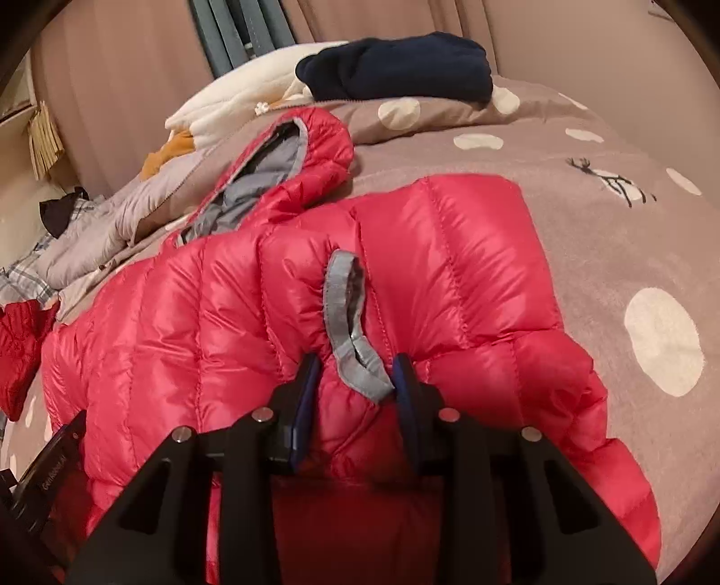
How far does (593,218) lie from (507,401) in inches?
7.06

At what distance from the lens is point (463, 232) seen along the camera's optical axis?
11.4 cm

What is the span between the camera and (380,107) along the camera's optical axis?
1.045 ft

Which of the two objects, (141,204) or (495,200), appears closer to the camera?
(495,200)

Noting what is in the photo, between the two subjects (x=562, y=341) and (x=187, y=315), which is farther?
(x=187, y=315)

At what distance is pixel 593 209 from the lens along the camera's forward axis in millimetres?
161

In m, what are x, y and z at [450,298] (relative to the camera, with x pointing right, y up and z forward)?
(0.036, 0.001, 0.109)

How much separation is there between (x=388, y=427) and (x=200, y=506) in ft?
0.238

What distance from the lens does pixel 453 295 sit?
10.9cm

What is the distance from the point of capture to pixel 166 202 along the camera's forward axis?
335 millimetres

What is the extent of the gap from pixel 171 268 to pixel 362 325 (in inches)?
4.13

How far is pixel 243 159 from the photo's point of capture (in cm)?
28.3

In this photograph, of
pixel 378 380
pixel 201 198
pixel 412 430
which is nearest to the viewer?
pixel 412 430

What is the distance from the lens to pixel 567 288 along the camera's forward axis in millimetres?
126

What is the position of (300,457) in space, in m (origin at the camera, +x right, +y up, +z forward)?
(-0.018, -0.045, 0.070)

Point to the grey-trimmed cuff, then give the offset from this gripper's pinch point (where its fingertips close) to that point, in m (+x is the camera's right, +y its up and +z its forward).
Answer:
(349, 324), offset (-0.006, 0.027, -0.015)

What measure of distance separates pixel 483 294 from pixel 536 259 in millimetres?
31

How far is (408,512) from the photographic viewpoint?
7.6cm
